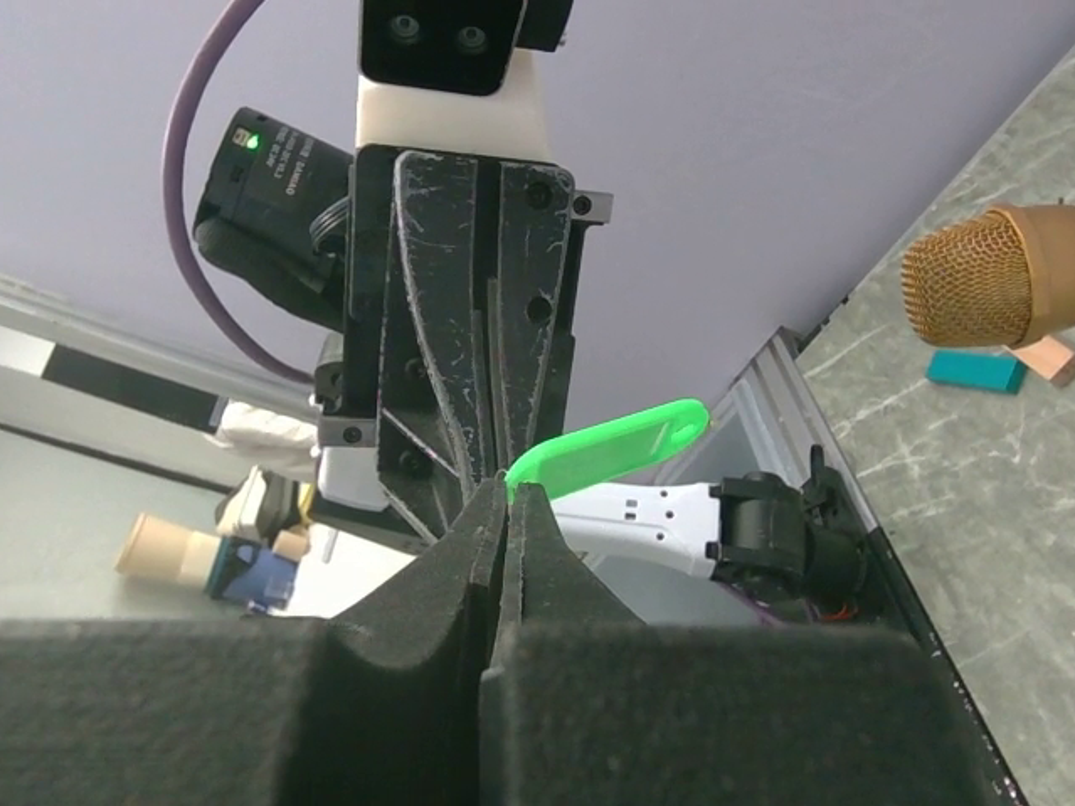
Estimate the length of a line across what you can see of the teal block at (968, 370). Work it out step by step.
Real size ≈ 7.2 cm
Edge pixels: (928, 366), (1023, 377)
Size in the image = sqrt((1023 - 928)^2 + (377 - 366)^2) = 96 px
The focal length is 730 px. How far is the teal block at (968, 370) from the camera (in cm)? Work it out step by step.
Depth = focal length * real size / size in the image = 730 * 7.2 / 96 = 54.8 cm
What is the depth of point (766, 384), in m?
0.813
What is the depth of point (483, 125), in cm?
21.6
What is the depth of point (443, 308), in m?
0.196
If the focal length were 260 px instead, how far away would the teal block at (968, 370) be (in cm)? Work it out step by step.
Depth = focal length * real size / size in the image = 260 * 7.2 / 96 = 19.5 cm
